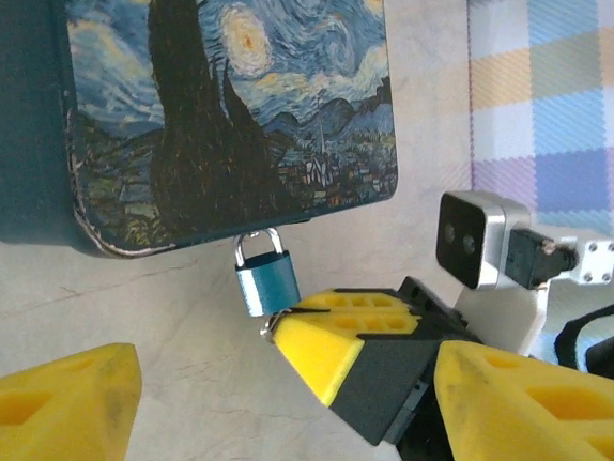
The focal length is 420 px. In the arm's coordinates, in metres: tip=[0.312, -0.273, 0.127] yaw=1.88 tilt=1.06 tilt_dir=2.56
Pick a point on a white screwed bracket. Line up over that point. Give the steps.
White screwed bracket: pixel (595, 260)
Spot straight below the gripper: (54, 323)
Error right in the picture ≈ 0.143 m
Error up in the picture ≈ 0.021 m
Picture right, in the arm's axes = (cos(yaw), sin(yaw)) = (cos(1.88), sin(1.88)) = (-0.304, 0.953)
Picture up, in the arm's axes = (-sin(yaw), cos(yaw)) = (-0.953, -0.304)
Move = error right × picture right + error up × picture up = 0.143 × (-0.304, 0.953) + 0.021 × (-0.953, -0.304) = (-0.063, 0.130) m
Target = tip + move = (0.312, -0.273) + (-0.063, 0.130) = (0.249, -0.143) m
Length of the move = √((-0.063)² + 0.130²) = 0.144 m
Lined up before the move (within 0.02 m)? 0.144 ≥ 0.02, so no
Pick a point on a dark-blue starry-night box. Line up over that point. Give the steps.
Dark-blue starry-night box: pixel (215, 87)
Spot straight below the gripper: (54, 323)
Error right in the picture ≈ 0.005 m
Error up in the picture ≈ 0.074 m
Picture right, in the arm's axes = (cos(yaw), sin(yaw)) = (cos(1.88), sin(1.88)) = (-0.304, 0.953)
Picture up, in the arm's axes = (-sin(yaw), cos(yaw)) = (-0.953, -0.304)
Move = error right × picture right + error up × picture up = 0.005 × (-0.304, 0.953) + 0.074 × (-0.953, -0.304) = (-0.072, -0.018) m
Target = tip + move = (0.312, -0.273) + (-0.072, -0.018) = (0.240, -0.291) m
Length of the move = √((-0.072)² + (-0.018)²) = 0.074 m
Lined up before the move (within 0.02 m)? 0.074 ≥ 0.02, so no
